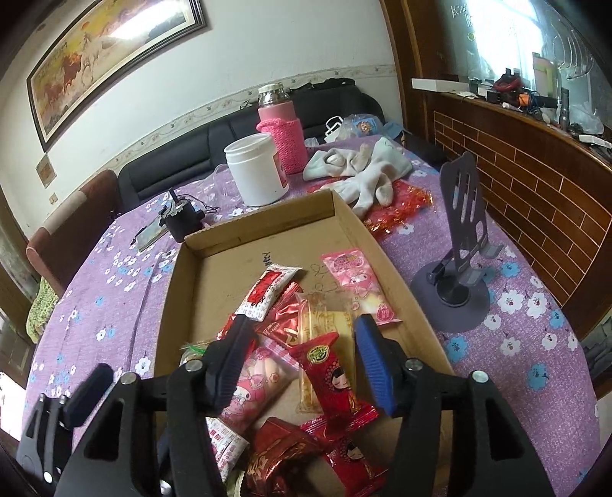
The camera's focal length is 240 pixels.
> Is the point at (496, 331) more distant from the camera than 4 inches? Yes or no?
yes
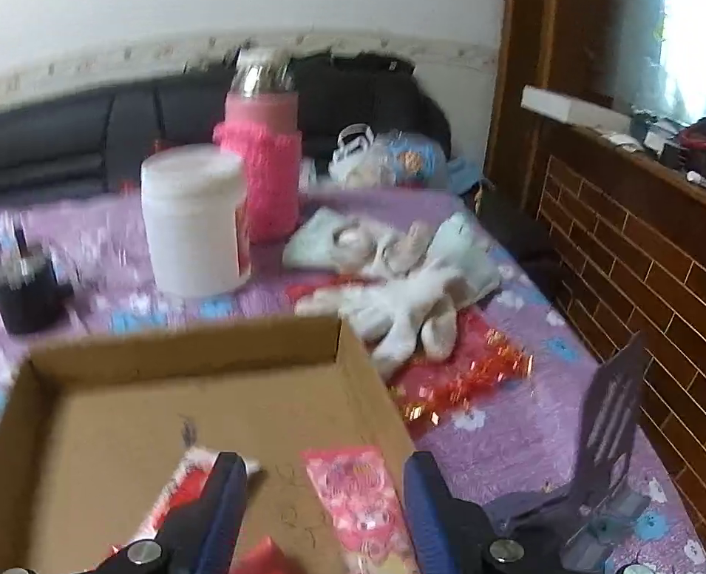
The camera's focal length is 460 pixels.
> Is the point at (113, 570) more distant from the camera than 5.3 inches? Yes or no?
no
